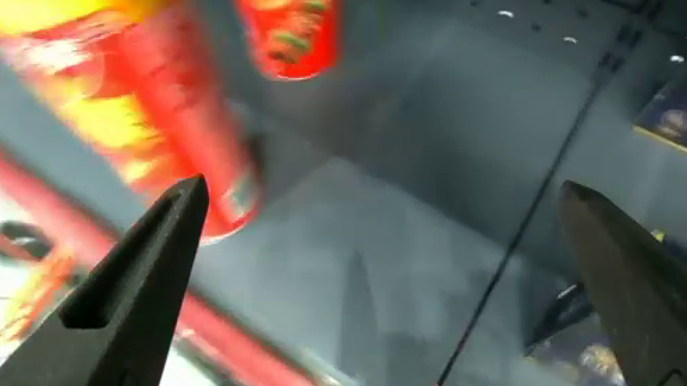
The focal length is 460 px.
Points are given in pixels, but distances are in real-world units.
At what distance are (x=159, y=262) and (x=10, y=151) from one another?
1.048 ft

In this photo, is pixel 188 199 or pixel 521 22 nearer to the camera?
pixel 188 199

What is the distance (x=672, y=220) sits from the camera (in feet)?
0.980

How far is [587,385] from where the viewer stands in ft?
0.775

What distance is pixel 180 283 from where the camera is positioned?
0.334 ft

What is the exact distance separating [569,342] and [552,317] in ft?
0.106

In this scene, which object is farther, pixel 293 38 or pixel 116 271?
pixel 293 38

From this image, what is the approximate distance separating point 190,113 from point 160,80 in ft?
0.079

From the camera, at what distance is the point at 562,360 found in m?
0.231

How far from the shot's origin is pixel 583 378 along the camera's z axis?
23.3 centimetres

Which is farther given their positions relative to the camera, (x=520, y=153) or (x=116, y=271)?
(x=520, y=153)

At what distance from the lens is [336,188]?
0.310 meters

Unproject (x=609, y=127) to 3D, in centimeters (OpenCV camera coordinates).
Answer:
(20.0, -4.9, 33.7)

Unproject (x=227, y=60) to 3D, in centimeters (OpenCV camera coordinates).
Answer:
(-9.2, -10.6, 37.0)

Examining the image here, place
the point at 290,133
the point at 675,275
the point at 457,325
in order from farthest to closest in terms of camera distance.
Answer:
the point at 290,133
the point at 457,325
the point at 675,275

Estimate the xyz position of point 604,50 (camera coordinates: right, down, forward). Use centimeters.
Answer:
(19.9, -10.8, 34.4)

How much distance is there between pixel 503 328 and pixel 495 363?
21 millimetres

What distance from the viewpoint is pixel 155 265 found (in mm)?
89

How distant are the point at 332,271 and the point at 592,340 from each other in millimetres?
146

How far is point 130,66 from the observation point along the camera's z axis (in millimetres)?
164

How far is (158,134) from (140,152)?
1.4 cm

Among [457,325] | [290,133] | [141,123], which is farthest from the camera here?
[290,133]

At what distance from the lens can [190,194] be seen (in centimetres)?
10.9
